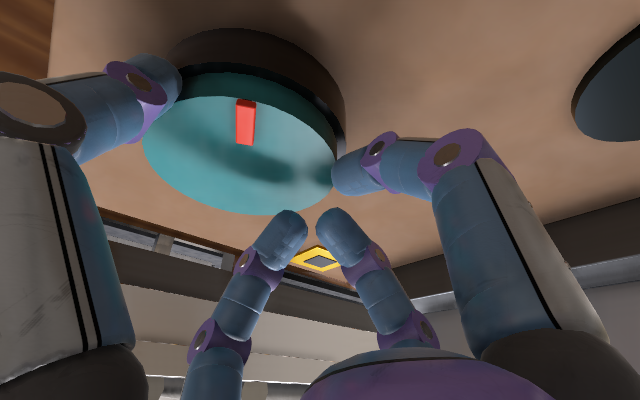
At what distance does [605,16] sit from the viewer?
0.13 meters

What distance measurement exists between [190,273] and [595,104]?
0.69 metres

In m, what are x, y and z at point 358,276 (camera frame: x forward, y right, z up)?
(0.161, 0.020, -0.040)

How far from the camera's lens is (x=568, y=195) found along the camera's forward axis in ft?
0.81

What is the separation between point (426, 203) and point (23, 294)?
10.14 inches

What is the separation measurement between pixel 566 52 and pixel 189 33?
0.580 feet

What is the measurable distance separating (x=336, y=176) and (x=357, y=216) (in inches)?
5.70

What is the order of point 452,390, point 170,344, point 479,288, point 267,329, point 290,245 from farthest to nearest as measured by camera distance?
point 267,329 → point 170,344 → point 290,245 → point 479,288 → point 452,390

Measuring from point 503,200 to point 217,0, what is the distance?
0.14m

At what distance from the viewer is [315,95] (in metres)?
0.14

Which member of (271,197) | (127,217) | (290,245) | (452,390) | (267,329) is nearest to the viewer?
(452,390)

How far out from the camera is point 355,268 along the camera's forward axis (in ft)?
0.53

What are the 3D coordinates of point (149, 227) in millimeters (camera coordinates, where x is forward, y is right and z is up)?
(631, -348, -56)

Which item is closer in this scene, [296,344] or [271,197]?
[271,197]

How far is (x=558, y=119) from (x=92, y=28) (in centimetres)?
24.9

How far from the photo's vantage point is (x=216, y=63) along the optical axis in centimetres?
12.8

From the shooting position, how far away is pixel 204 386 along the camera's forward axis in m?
0.12

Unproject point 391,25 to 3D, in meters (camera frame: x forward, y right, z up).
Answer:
(0.137, 0.032, 0.078)

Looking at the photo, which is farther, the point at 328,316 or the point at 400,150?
the point at 328,316

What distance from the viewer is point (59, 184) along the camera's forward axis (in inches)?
2.38

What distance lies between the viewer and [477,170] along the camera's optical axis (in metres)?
0.08

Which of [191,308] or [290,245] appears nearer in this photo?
[290,245]

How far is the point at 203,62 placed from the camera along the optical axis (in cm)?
12.9
